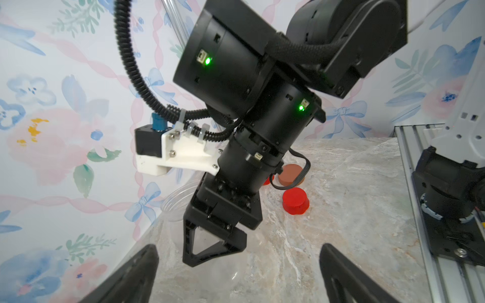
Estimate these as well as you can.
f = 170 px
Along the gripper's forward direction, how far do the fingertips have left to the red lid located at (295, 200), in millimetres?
approximately 292 mm
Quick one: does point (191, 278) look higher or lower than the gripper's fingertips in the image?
lower
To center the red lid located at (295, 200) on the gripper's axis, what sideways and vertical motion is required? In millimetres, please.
right by 151 mm, down by 221 mm
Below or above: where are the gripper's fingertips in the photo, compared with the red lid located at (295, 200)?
below
